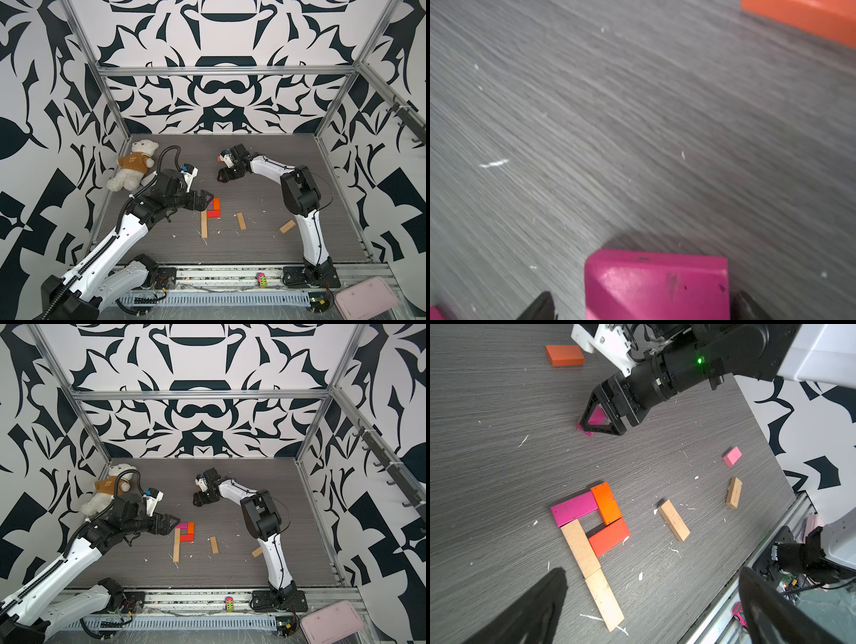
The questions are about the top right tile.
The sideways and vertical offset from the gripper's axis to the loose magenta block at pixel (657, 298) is 0.1 in to the right and 0.5 in up.
